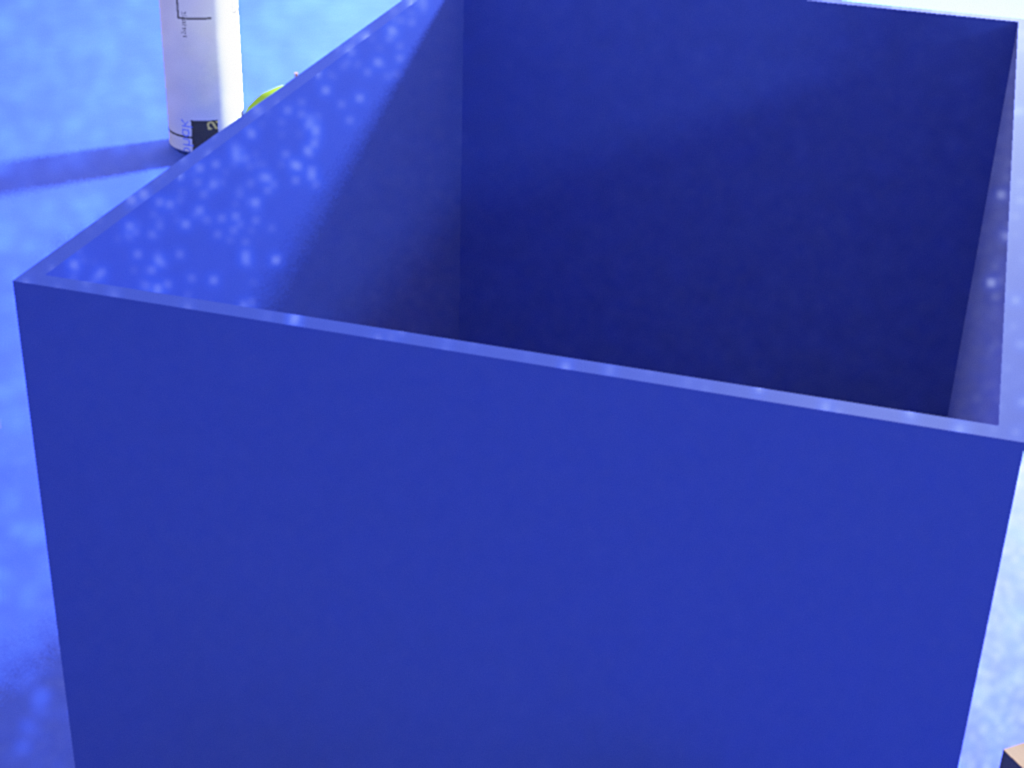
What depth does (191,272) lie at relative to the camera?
0.517 metres

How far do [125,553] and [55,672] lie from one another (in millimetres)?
193

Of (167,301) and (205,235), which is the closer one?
(167,301)

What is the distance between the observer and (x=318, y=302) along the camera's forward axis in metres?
0.631

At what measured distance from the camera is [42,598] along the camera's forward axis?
0.671 meters

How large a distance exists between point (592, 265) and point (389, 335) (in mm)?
398

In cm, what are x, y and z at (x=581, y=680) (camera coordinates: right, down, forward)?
(1.9, 8.0, 43.4)

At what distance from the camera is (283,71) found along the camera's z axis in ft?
4.318

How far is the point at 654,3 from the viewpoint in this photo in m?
0.727

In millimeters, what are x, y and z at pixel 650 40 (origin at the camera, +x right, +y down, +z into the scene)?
(63, -157, 735)

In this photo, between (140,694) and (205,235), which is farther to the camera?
(205,235)

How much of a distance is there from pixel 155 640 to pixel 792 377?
0.408m

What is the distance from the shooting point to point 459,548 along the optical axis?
42.5 cm

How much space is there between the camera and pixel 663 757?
1.436 feet

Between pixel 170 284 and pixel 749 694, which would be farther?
pixel 170 284

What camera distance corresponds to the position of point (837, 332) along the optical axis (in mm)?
773

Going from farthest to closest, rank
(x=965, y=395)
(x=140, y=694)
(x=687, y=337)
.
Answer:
(x=687, y=337) → (x=965, y=395) → (x=140, y=694)

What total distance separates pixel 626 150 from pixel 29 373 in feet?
1.270

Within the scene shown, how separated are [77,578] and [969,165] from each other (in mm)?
443

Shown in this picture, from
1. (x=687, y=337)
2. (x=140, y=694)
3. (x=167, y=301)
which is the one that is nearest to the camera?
(x=167, y=301)

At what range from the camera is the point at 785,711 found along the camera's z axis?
16.51 inches

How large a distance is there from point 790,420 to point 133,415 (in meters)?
0.177

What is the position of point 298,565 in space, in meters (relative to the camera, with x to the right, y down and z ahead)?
(-0.059, 0.050, 0.444)
